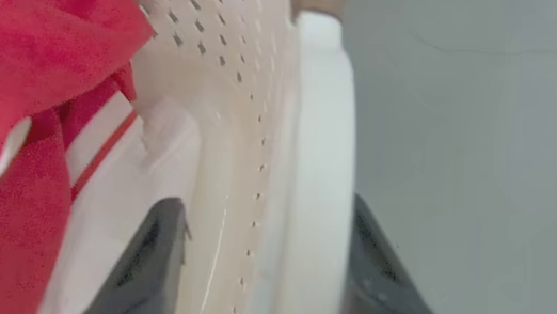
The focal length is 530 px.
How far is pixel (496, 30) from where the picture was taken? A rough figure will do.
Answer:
Roughly 0.22 meters.
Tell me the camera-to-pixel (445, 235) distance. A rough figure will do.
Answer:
Roughly 0.22 meters.
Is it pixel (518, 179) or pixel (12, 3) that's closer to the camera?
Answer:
Pixel (12, 3).
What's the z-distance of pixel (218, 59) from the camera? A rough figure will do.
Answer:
Roughly 0.19 meters.
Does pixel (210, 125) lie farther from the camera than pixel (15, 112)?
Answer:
Yep.
